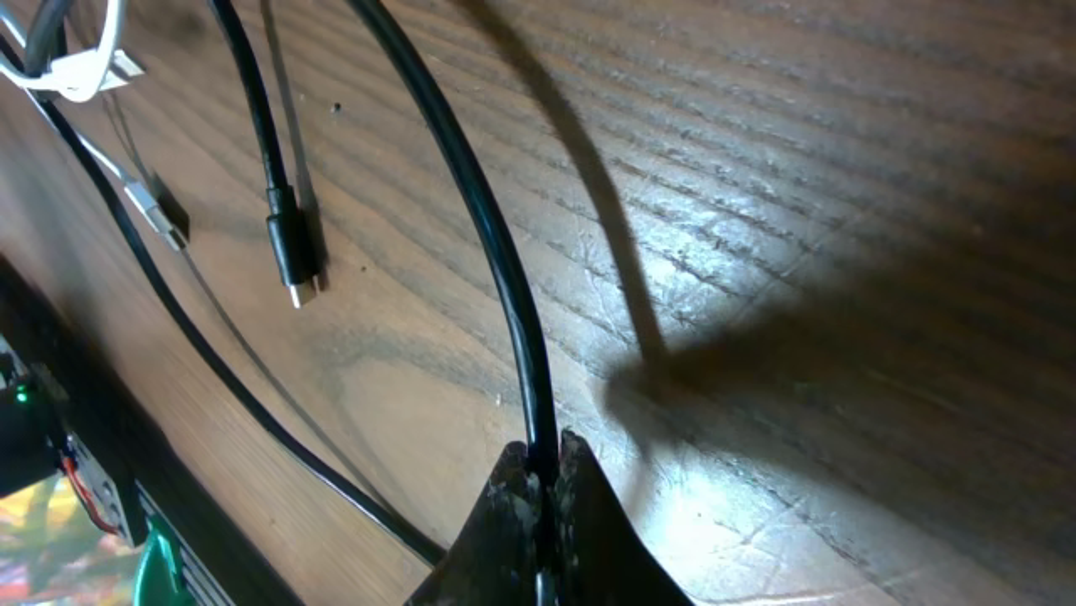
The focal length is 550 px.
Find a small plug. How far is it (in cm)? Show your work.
Location: (290, 234)
Endpoints: (277, 189), (307, 300)
Apparent span = √((307 − 277)² + (300 − 189)²) = 115 px
Actual span ≈ 3.1 cm
Distance = focal length × actual span ÷ apparent span = 550 × 3.1 ÷ 115 = 14.8 cm
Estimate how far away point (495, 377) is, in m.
0.120
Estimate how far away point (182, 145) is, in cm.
17.4
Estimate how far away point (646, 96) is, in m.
0.079
